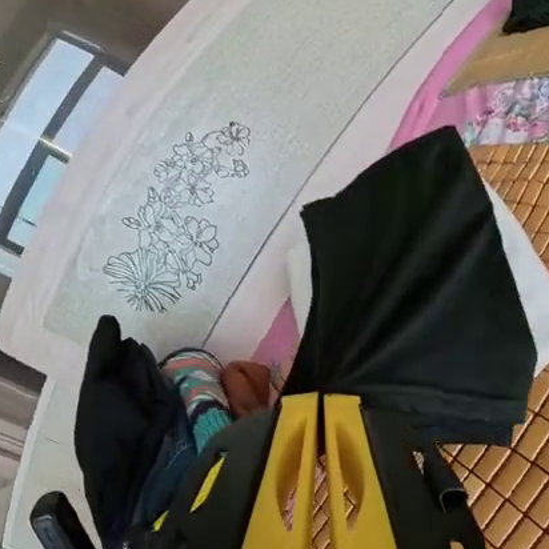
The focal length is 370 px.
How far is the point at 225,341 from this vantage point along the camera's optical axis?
0.754m

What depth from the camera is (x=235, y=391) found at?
0.553m

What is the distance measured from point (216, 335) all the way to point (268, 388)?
0.196 meters

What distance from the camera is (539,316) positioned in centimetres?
31.3

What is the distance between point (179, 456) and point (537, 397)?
418 millimetres

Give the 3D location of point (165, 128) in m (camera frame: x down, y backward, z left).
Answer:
(-0.284, -0.703, 0.204)

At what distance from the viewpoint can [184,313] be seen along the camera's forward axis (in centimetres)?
73.8

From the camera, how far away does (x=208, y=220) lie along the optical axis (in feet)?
2.397

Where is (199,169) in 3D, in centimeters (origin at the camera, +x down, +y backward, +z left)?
(-20.2, -72.0, 14.2)

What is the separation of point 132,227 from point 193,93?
276 millimetres

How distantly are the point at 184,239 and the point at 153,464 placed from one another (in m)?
0.424

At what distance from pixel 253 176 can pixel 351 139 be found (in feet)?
0.690

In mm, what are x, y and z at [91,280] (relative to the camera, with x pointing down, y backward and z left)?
(-6, -703, 355)

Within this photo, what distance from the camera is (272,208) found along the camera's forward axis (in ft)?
2.450

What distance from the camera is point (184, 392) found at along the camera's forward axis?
0.516m

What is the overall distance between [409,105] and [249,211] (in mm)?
416

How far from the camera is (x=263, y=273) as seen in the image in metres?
0.756

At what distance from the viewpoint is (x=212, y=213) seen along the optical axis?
73.0 centimetres
